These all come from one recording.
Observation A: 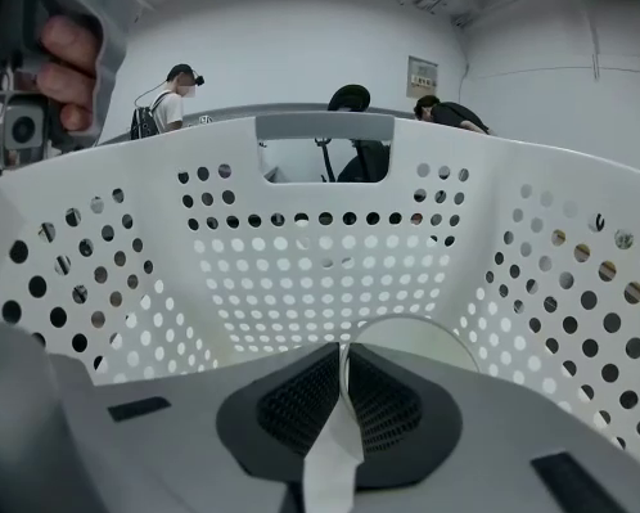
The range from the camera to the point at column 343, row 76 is 1.70 meters.
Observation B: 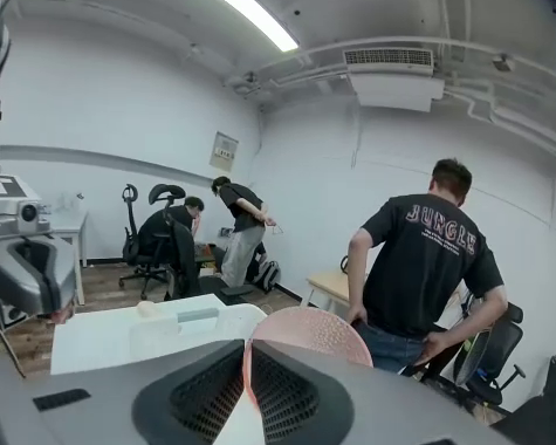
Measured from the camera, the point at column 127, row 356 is 0.26 meters away.
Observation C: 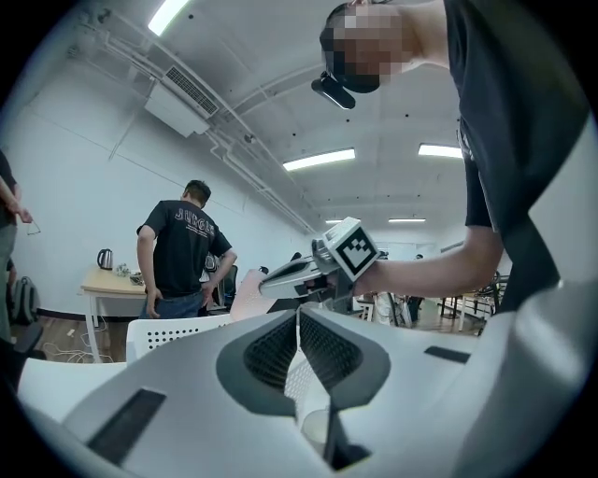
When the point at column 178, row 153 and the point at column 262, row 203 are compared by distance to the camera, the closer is the point at column 178, row 153.
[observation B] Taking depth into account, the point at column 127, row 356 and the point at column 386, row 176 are 2.75 meters apart.
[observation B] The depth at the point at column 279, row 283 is 2.87 meters.
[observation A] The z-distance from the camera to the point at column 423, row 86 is 1.74 meters.
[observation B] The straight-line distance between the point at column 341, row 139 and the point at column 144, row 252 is 2.95 meters.
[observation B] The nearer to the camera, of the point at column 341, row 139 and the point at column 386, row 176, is the point at column 386, row 176.
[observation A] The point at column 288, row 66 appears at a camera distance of 1.60 meters.
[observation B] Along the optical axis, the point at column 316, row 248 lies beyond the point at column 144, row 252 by 1.06 meters.
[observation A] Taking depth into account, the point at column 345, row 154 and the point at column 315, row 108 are 0.67 meters apart.
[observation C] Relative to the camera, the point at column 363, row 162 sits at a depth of 3.18 meters.
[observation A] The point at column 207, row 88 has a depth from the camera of 1.61 meters.
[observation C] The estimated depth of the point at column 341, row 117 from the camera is 2.05 meters.
